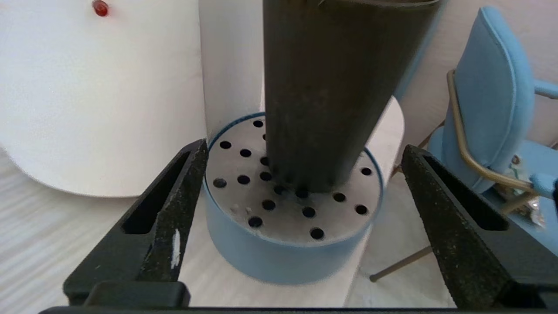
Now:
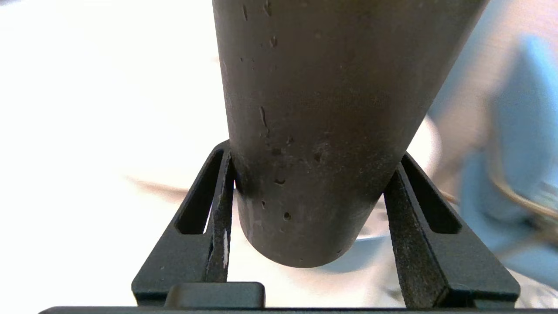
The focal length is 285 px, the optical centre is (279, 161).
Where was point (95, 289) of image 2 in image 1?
out of view
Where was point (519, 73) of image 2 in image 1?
[476, 44]
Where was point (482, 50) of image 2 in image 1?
[438, 25]
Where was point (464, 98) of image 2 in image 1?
[425, 75]
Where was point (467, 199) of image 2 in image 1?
hidden
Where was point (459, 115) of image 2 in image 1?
[421, 92]
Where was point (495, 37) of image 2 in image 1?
[449, 11]
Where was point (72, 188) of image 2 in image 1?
out of view
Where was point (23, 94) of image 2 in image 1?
out of view
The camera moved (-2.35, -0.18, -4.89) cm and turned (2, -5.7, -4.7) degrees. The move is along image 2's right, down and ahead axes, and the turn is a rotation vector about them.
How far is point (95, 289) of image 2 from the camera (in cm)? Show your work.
Match in image 1: out of view, so can't triangulate
Estimated depth ≈ 21.6 cm
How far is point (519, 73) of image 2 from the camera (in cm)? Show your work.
Match in image 1: (476, 44)
Lens distortion: small
Corrected for the turn = (476, 44) rotated by (-2, 5.7, 4.7) degrees = (528, 65)
Shift in x = 528 - 519 = 9 px, too small to triangulate
Estimated depth ≈ 67.5 cm
